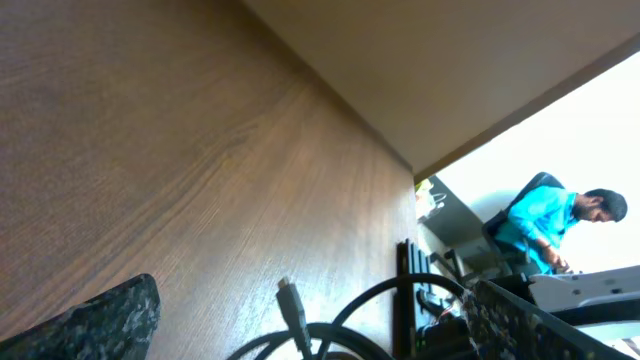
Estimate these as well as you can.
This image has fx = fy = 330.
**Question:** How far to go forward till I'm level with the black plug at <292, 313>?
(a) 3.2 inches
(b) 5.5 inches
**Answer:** (a) 3.2 inches

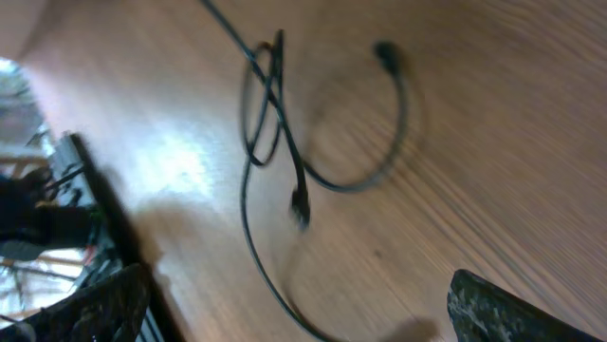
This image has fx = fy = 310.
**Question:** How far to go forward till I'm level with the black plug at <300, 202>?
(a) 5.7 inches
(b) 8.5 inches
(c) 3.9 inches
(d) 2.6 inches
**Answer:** (b) 8.5 inches

